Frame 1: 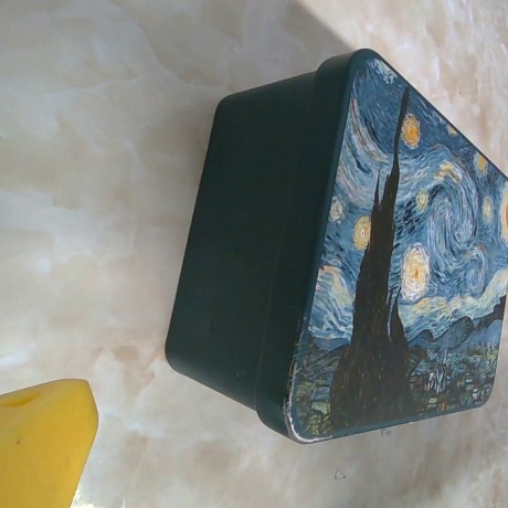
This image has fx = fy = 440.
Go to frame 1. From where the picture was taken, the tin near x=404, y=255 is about 16.6 centimeters away.
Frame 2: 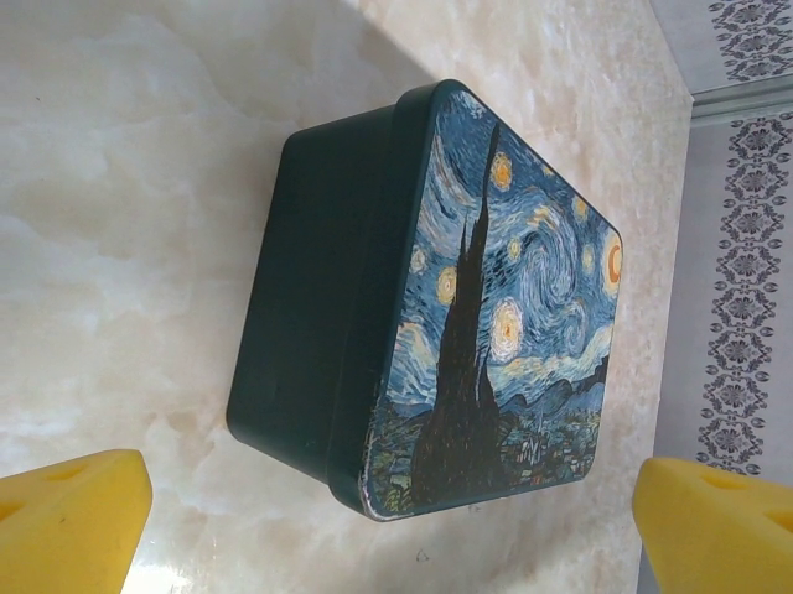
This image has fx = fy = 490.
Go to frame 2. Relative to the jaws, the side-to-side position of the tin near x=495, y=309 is 3.5 centimeters to the right.
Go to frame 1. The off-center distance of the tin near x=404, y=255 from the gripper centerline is 3.5 centimeters to the right.
